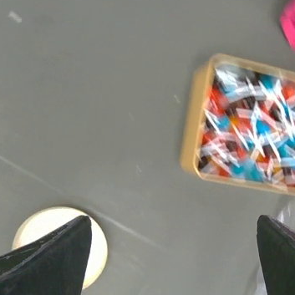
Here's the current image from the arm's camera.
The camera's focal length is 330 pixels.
Which side of the fingers is the cream lid at 40,225 on, and how far over (inches)?
=> Left 5.2 inches.
Estimate how much forward motion is left before the fingertips draw even with the cream lid at 40,225. [inches]
=> ~3.5 inches.
